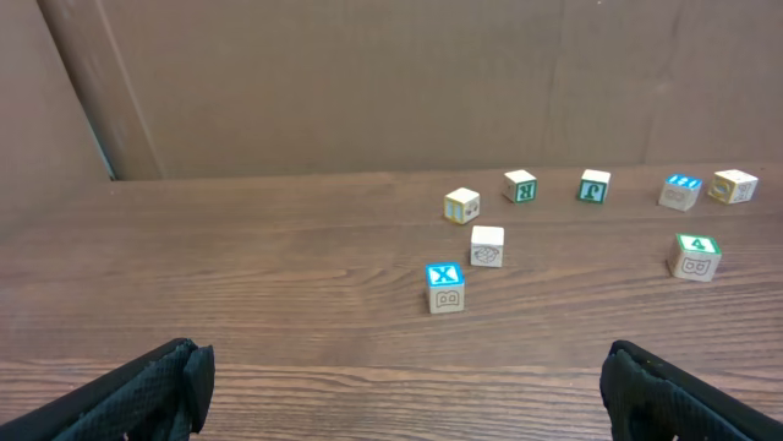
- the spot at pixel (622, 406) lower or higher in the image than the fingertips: lower
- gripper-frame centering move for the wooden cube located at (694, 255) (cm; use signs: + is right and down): 27, 11
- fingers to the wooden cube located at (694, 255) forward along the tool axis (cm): 23
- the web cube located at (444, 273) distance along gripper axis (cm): 22
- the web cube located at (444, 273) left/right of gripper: right
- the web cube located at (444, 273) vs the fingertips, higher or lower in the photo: higher
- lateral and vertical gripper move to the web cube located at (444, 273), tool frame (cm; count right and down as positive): 5, 12
